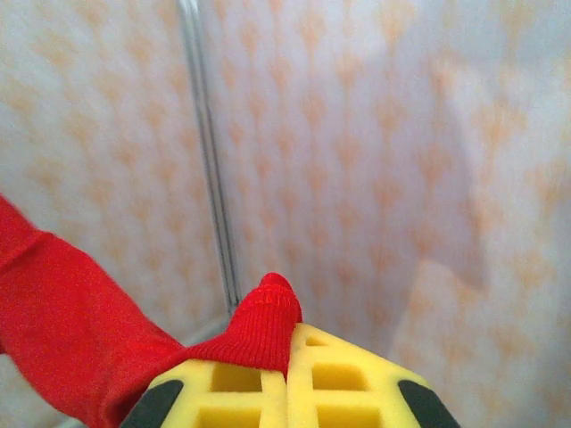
Prompt: How far is point (214,129) from where the picture was taken (metres)? Reply in plain English.
Response: 0.805 m or so.

Prompt: How far is point (459,113) from where the picture was taken (metres)? Reply in plain English.
Response: 0.441 m or so.

Prompt: How far is point (237,134) from where the picture was taken (metres)? Reply in plain English.
Response: 0.756 m or so.

Prompt: How far is point (306,287) from where the picture was taken (metres)? Reply in plain English.
Response: 0.777 m or so.

